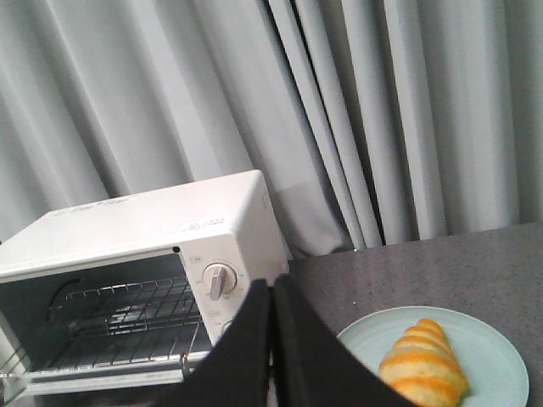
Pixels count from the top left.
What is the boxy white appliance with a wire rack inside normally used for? It is normally used for toasting or baking food.
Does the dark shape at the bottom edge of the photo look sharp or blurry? It looks blurry and out of focus.
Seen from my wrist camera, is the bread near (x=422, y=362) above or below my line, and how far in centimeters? down: 22.4 centimeters
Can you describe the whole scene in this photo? A white toaster oven with a wire rack stands on the left of a dark surface, and a golden-brown croissant sits on a pale plate to the right. Grey curtains hang behind them, and a dark, blurry shape rises from the bottom edge.
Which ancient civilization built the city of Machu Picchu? The Inca built Machu Picchu in the 15th century.
